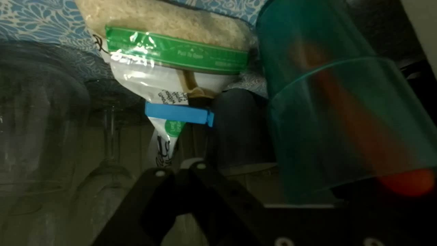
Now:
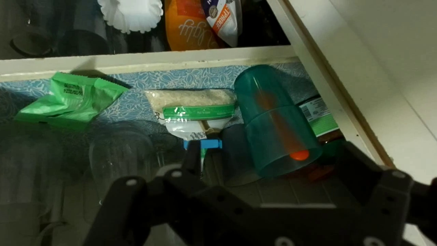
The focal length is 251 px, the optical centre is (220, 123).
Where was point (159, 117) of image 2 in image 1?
[102, 48]
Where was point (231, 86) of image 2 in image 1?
[250, 18]
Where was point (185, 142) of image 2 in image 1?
[148, 104]
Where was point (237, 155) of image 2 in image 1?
[230, 137]
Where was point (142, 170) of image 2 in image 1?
[56, 142]
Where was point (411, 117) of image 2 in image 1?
out of view
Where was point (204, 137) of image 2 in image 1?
[183, 102]
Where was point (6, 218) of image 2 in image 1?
out of view
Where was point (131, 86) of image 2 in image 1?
out of view
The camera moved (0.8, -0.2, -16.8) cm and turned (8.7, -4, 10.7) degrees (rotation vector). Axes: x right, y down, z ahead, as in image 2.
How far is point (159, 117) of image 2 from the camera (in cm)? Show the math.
Match in image 1: (102, 48)
Lens distortion: small
With the camera's turn undone = (102, 48) rotated by (-8.7, 4, -10.7) degrees = (118, 109)
Shift in x = 118 - 159 = -41 px
Pixels from centre = 118 - 220 = -102 px
Depth = (focal length * move right - pixels from centre * move ahead) / shift = (251 * 0.8 - (-102) * (-16.8)) / (-41) = (200.8 - 1713.6) / (-41) = -1512.8 / (-41) = 36.9 cm
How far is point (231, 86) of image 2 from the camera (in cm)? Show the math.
Match in image 1: (250, 18)
Lens distortion: small
With the camera's turn undone = (250, 18) rotated by (-8.7, 4, -10.7) degrees = (250, 55)
Shift in y = 55 - 86 = -31 px
Pixels from centre = 55 - 123 = -68 px
Depth = (focal length * move down - pixels from centre * move ahead) / shift = (251 * (-0.2) - (-68) * (-16.8)) / (-31) = (-50.2 - 1142.4) / (-31) = -1192.6 / (-31) = 38.5 cm
